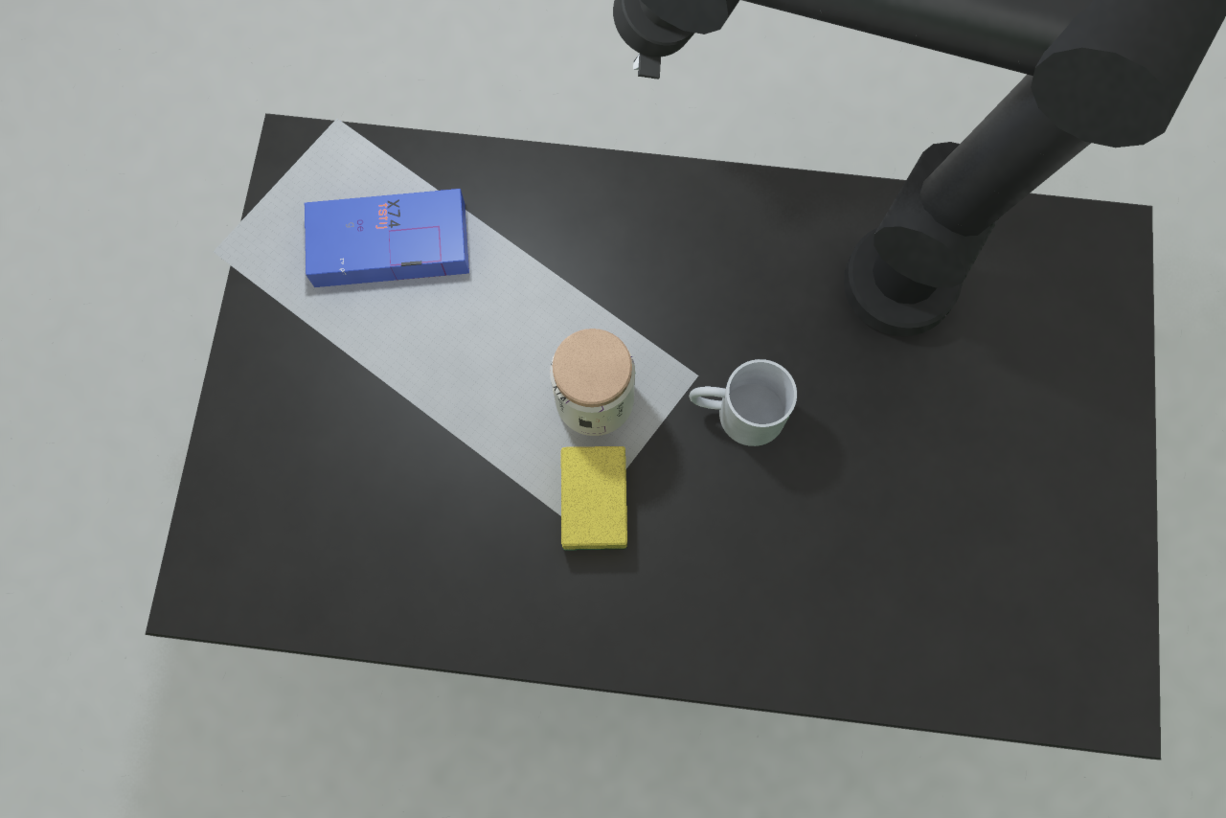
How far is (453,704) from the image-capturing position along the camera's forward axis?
1.751 meters

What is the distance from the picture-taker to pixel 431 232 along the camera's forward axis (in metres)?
1.248

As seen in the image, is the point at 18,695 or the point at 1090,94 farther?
the point at 18,695

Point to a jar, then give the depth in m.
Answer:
[593,381], 1.111 m

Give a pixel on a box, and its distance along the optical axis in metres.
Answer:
[386,238], 1.246 metres

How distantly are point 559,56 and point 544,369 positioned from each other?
103.7 cm

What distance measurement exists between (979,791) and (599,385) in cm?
104.1

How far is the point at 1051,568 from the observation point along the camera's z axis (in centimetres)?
117.8

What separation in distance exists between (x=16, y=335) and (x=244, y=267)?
2.935 ft

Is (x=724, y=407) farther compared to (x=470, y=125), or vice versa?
(x=470, y=125)

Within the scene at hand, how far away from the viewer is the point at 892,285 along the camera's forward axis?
1.198 meters

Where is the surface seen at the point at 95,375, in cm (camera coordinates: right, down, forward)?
(-89.6, -5.7, 190.5)

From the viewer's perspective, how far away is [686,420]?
1225 millimetres

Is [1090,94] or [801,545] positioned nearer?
[1090,94]

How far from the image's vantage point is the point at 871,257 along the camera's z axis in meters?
1.240

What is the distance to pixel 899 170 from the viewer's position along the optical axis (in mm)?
2004

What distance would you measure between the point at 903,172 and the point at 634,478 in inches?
42.08

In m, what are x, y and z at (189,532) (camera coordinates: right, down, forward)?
(-0.460, 0.134, 1.195)

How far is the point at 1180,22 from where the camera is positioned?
0.729 m
